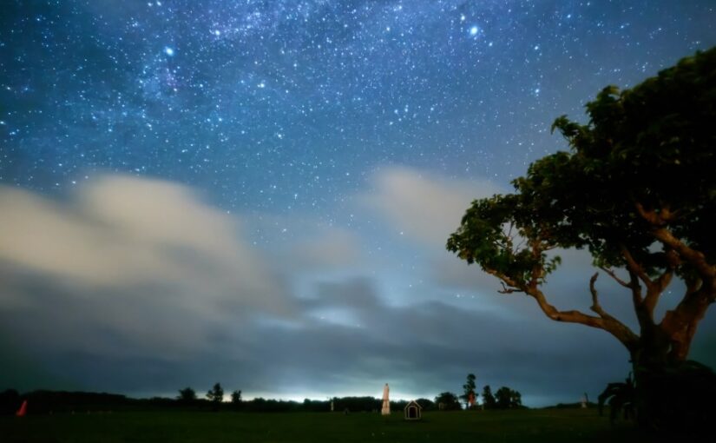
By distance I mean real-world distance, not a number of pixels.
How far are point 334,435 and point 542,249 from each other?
38.9ft

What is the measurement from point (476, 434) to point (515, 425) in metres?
4.76

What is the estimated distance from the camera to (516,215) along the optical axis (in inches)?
789

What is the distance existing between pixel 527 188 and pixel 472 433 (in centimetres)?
1005

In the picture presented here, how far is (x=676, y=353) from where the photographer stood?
1659 cm

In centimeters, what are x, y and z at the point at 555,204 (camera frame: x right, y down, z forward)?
(815, -70, 1806)

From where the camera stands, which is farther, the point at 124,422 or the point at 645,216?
the point at 124,422

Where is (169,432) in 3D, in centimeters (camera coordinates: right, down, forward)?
(-736, 823, 1714)

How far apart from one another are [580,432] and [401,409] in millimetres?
29312

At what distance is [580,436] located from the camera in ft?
46.0

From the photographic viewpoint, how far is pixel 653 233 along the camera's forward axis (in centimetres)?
1492

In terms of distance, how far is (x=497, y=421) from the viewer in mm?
22141

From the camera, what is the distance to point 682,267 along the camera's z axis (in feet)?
62.7

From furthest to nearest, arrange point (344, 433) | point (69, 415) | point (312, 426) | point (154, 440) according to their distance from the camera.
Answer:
1. point (69, 415)
2. point (312, 426)
3. point (344, 433)
4. point (154, 440)

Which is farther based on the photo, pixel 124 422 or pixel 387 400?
pixel 387 400

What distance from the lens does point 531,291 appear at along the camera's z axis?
19.2 meters

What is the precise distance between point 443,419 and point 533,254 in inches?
491

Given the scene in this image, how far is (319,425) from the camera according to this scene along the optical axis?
2212 cm

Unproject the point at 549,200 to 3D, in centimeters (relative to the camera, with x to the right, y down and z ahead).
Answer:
(786, -87, 1797)

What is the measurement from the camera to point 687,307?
17125mm

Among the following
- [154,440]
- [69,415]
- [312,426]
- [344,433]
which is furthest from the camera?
[69,415]

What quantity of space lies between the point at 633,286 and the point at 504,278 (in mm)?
5422
